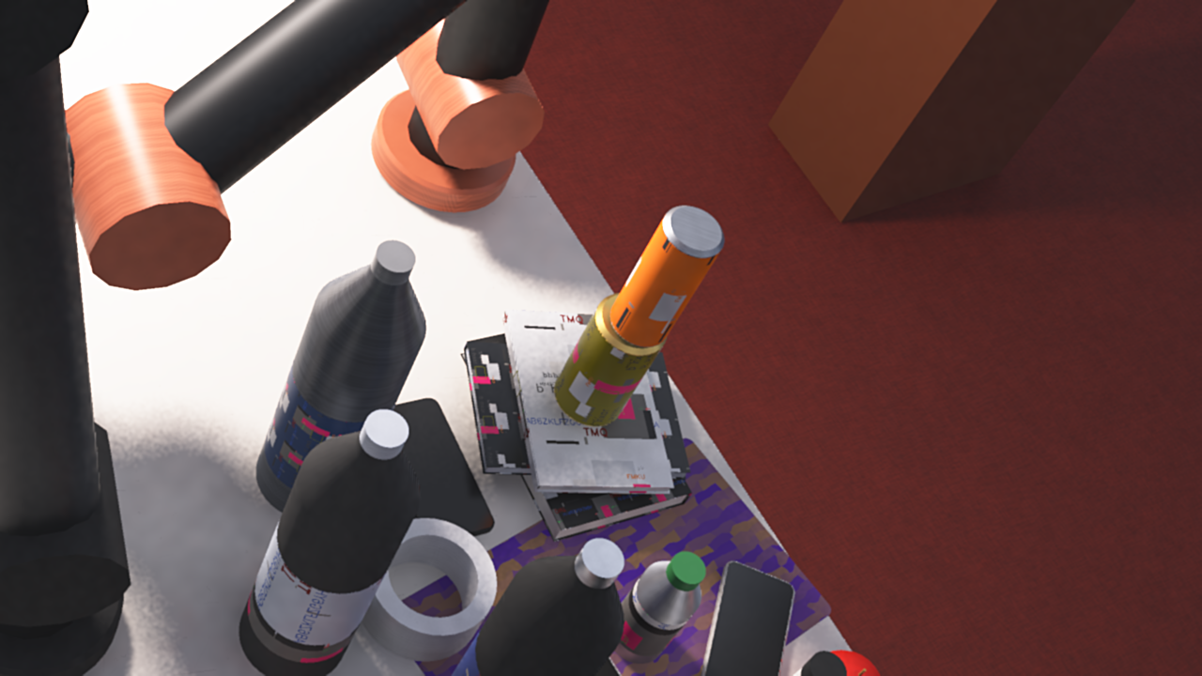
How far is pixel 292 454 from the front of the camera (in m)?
1.407

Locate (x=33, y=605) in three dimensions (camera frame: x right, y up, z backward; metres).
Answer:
(-0.396, -0.186, -1.215)

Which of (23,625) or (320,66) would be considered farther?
(320,66)

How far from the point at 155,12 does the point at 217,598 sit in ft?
2.149

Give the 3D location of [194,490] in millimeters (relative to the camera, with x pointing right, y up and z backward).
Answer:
(-339, -127, -1452)

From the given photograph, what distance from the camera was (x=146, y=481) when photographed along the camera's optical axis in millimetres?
1442

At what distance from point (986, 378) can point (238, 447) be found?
1.712 m

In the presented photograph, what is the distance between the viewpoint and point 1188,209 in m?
3.375

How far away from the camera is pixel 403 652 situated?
1.420 meters

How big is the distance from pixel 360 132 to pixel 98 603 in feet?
2.154

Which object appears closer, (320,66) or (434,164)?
(320,66)

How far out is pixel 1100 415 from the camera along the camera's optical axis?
2954mm

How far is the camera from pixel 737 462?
8.612 feet

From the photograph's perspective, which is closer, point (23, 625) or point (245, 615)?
point (23, 625)

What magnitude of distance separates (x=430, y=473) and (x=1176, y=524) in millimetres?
1735

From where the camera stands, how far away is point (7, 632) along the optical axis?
4.222ft

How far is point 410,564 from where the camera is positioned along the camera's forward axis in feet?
4.860
